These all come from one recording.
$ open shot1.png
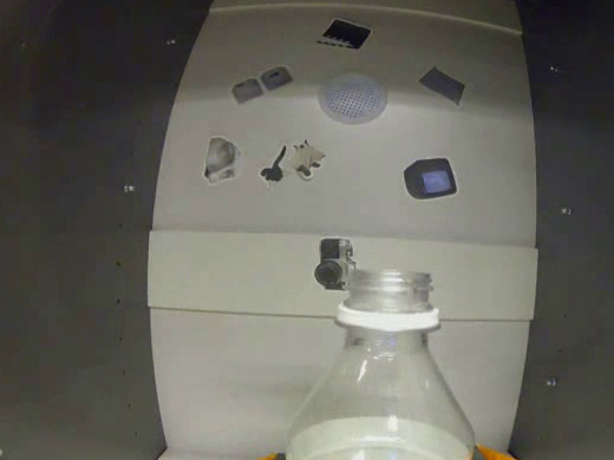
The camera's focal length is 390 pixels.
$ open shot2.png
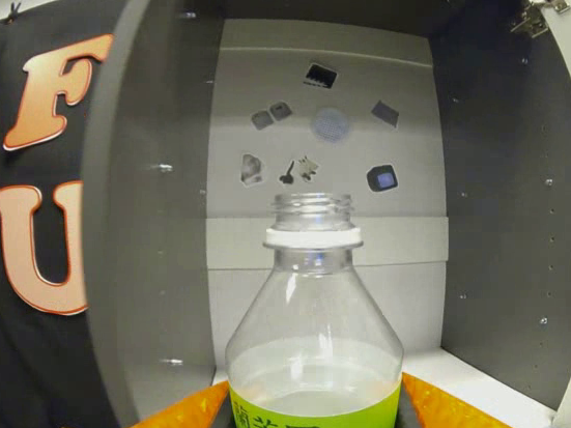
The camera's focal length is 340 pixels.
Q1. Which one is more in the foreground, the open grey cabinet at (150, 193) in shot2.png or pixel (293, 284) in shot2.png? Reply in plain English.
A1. That would be pixel (293, 284) in shot2.png.

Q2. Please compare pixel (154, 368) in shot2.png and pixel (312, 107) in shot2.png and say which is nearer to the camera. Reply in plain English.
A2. Going with pixel (154, 368) in shot2.png.

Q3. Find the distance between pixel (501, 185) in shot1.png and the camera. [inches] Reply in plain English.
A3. The camera is 12.0 in from pixel (501, 185) in shot1.png.

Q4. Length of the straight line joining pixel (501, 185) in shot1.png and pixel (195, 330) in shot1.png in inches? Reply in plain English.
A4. Best guess: 12.3 in.

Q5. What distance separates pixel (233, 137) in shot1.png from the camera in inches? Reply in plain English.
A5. Looks like 13.5 in.

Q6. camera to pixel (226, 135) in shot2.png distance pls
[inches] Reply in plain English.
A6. 18.3 in from the camera.

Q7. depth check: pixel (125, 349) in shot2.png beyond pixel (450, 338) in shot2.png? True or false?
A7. false

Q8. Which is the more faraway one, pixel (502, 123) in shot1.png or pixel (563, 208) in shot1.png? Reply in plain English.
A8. pixel (502, 123) in shot1.png

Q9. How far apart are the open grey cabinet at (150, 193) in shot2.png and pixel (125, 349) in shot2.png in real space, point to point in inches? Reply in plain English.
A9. Roughly 4.7 in.

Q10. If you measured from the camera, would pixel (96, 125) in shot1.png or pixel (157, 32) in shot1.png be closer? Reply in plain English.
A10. Should be pixel (96, 125) in shot1.png.

